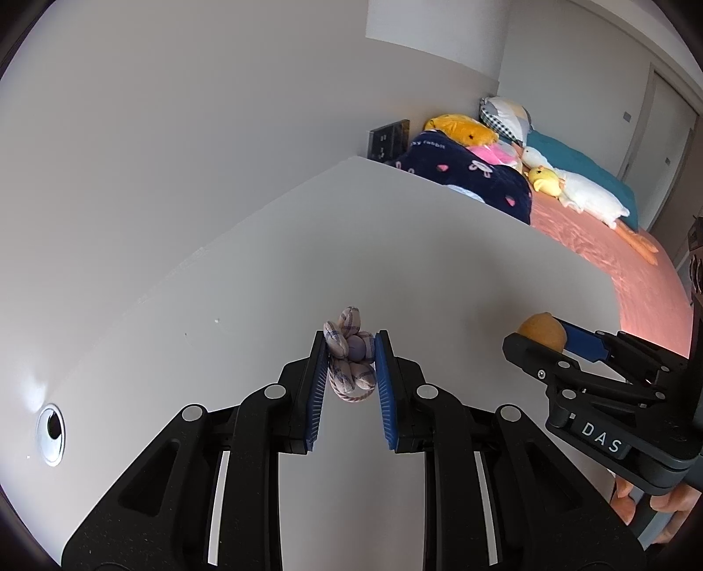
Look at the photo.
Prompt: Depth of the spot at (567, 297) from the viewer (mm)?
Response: Roughly 253 millimeters

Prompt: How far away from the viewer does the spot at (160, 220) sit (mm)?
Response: Roughly 203 millimeters

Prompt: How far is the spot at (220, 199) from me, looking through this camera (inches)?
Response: Roughly 10.1 inches

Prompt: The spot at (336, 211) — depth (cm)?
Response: Roughly 32.0 centimeters

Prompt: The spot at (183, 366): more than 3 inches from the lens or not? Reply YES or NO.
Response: YES

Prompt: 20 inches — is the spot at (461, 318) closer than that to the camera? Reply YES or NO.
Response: YES

